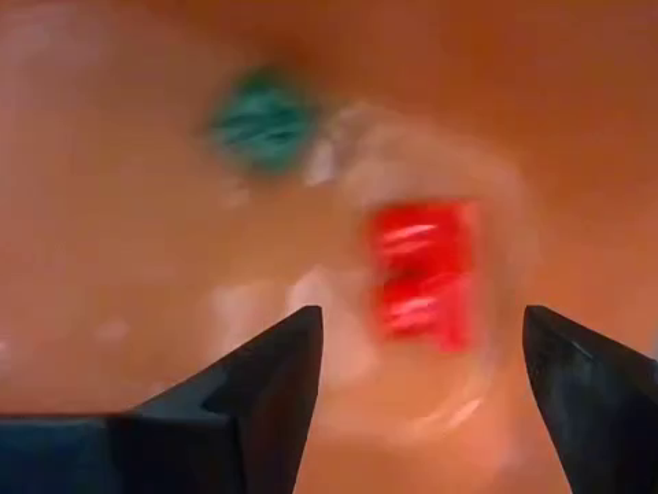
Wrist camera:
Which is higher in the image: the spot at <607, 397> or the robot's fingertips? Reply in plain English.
The robot's fingertips are higher in the image.
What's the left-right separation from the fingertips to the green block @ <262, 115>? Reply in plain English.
0.06 m to the left.
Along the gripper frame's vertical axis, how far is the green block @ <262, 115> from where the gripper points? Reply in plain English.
Offset is 0.05 m up.
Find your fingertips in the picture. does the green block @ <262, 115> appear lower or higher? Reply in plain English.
In the picture, the green block @ <262, 115> appears higher than the fingertips.
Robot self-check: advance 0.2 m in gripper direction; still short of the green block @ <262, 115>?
no
